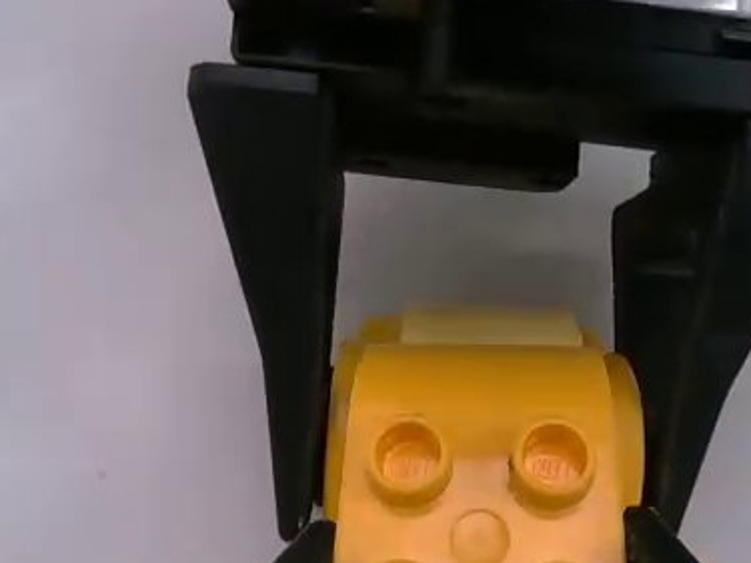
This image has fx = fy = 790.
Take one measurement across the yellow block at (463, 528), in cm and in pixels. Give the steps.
Actual size ≈ 3.2 cm
Edges: (336, 528), (623, 530)
Size in the image = √((623 - 336)² + (530 - 528)²) = 287 px
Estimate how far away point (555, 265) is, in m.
0.209
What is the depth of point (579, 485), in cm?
8.5
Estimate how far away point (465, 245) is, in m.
0.213
